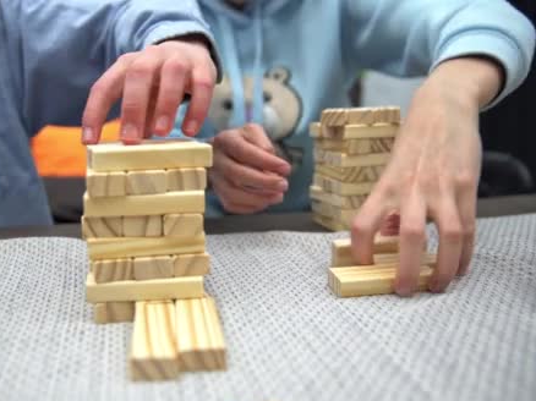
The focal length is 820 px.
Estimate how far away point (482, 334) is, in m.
0.461
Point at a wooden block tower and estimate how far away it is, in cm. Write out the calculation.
Position in the image: (153, 253)
Edge pixels: (134, 146), (173, 378)
Size in the image = sqrt((173 - 134)^2 + (378 - 146)^2) = 235 px
Actual size ≈ 13.9 cm
Depth = focal length * actual size / size in the image = 820 * 13.9 / 235 = 48.5 cm
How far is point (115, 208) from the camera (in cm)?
48.1
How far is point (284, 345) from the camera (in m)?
0.456
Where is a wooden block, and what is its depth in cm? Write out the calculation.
Position in the image: (149, 155)
Edge pixels: (87, 158), (212, 153)
Size in the image = sqrt((212 - 87)^2 + (158 - 153)^2) = 125 px
Actual size ≈ 7.3 cm
Depth = focal length * actual size / size in the image = 820 * 7.3 / 125 = 47.9 cm
